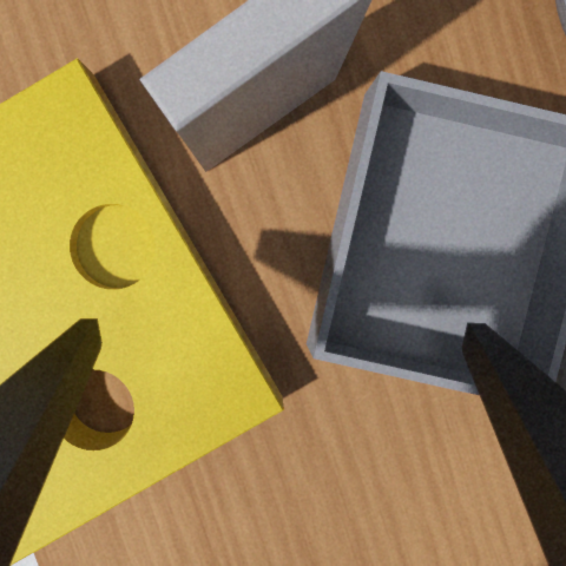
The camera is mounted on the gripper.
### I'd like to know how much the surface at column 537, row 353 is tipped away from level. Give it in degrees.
approx. 90 degrees

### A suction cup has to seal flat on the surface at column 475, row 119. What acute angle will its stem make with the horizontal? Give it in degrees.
approx. 1 degree

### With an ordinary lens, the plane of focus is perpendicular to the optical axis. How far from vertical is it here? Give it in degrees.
approx. 85 degrees

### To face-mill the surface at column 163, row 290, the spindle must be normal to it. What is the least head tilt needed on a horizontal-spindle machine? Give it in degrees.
approx. 90 degrees

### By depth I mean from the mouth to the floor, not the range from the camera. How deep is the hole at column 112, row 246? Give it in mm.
approx. 6 millimeters

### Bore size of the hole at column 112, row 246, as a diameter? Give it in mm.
approx. 24 millimeters

